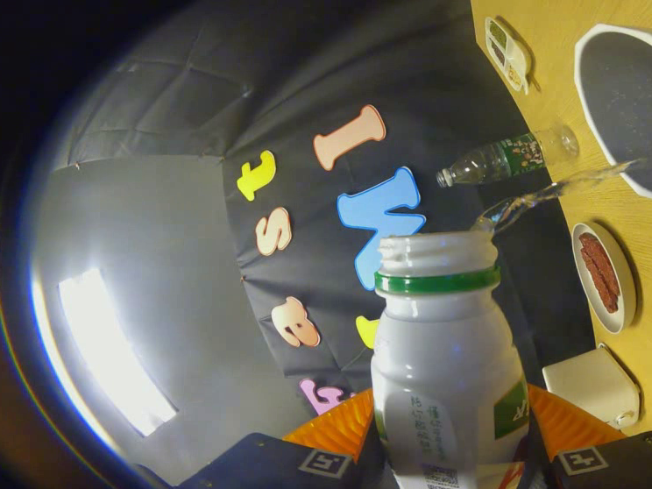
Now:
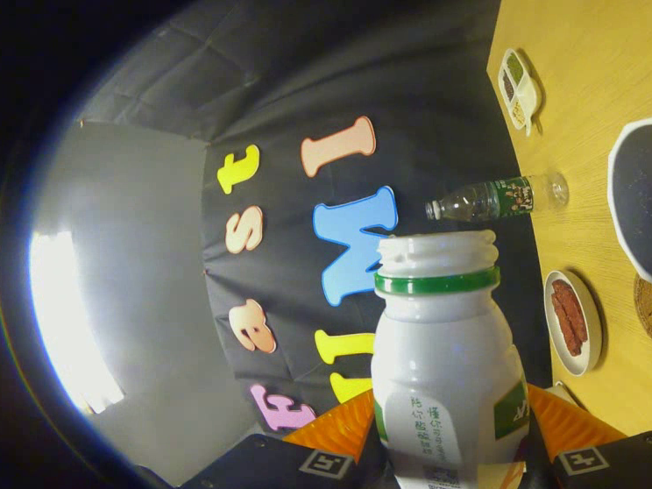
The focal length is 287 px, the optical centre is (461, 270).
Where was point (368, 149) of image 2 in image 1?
[379, 135]
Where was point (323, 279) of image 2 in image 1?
[356, 265]
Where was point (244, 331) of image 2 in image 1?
[287, 329]
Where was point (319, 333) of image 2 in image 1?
[359, 319]
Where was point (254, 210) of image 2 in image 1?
[280, 211]
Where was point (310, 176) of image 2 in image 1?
[328, 170]
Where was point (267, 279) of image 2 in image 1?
[302, 274]
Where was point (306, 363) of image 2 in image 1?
[350, 351]
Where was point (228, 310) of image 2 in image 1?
[270, 311]
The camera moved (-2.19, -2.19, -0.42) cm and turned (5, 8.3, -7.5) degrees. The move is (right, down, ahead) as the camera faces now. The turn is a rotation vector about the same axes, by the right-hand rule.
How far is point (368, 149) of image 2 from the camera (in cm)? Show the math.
Match in image 1: (379, 135)
Lens distortion: too large to triangulate
Estimated depth ≈ 67.8 cm
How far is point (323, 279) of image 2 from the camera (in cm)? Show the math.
Match in image 1: (356, 265)
Lens distortion: too large to triangulate
Estimated depth ≈ 73.6 cm
